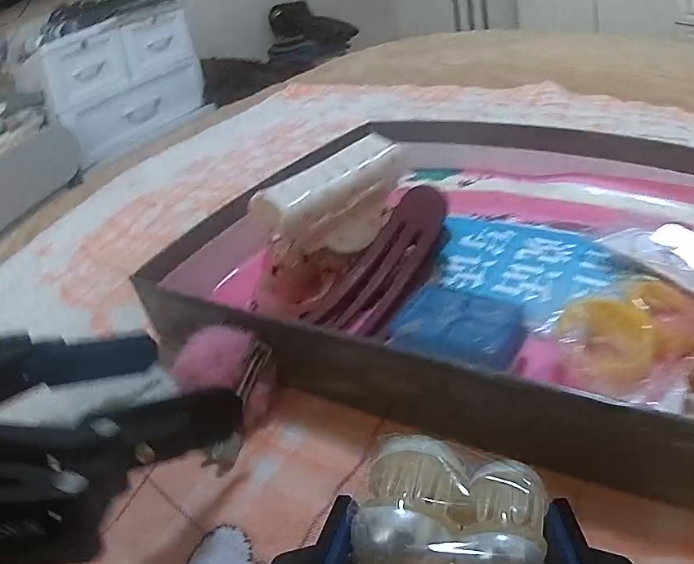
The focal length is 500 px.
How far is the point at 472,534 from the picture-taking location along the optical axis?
89 mm

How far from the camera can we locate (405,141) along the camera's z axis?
37.0cm

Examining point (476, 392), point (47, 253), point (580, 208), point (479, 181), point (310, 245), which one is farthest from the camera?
point (47, 253)

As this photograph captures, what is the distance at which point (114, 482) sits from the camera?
111 mm

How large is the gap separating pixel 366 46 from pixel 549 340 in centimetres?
318.9

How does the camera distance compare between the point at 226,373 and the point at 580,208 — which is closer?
the point at 226,373

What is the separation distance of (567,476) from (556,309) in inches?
3.30

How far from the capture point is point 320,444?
0.550ft

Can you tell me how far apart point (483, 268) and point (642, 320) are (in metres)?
0.09

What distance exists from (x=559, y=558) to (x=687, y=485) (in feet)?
0.19

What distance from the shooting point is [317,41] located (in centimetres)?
223.7

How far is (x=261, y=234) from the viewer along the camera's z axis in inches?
12.18

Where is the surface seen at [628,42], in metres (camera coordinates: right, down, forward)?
(0.673, -0.669, 1.061)

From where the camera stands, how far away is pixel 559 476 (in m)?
0.13

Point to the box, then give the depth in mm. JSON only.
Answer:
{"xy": [620, 435], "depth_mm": 112}

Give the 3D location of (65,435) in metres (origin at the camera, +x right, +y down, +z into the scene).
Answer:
(-0.074, 0.033, 0.110)

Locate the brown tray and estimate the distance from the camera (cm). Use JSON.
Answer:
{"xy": [539, 423], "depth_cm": 12.7}

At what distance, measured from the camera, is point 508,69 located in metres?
0.72

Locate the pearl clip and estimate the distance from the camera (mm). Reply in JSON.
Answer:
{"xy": [449, 530], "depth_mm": 91}

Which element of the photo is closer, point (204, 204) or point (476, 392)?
point (476, 392)
